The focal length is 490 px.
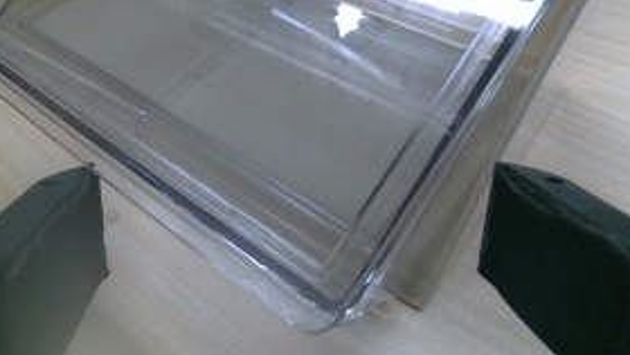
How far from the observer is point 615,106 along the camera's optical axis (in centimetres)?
21.8

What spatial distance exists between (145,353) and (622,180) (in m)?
0.181

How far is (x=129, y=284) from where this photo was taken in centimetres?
16.8

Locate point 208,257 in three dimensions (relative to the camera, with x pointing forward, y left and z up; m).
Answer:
(0.174, 0.039, -0.029)

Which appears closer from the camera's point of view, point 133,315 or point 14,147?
point 133,315

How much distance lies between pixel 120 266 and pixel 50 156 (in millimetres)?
68

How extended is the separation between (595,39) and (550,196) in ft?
0.636

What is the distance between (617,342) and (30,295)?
8.4 centimetres

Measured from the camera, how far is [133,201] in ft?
0.583

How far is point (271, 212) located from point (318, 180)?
0.076ft

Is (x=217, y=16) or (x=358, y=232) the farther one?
(x=217, y=16)

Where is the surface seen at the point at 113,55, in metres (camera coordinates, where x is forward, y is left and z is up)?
(0.238, 0.103, 0.063)

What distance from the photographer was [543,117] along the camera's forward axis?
21.5 centimetres

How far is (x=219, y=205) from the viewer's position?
7.36 inches

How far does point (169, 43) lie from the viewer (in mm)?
242

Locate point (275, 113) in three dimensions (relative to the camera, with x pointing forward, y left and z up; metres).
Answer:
(0.214, 0.018, 0.028)

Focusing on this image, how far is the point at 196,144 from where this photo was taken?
0.670 feet

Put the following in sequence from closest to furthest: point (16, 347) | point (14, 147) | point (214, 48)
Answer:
point (16, 347) < point (14, 147) < point (214, 48)

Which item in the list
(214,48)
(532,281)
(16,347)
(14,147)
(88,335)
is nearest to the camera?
(16,347)

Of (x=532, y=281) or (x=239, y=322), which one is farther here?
(x=239, y=322)

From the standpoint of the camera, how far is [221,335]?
0.519 feet

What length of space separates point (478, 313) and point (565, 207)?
0.091 metres

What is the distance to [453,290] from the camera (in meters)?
0.169
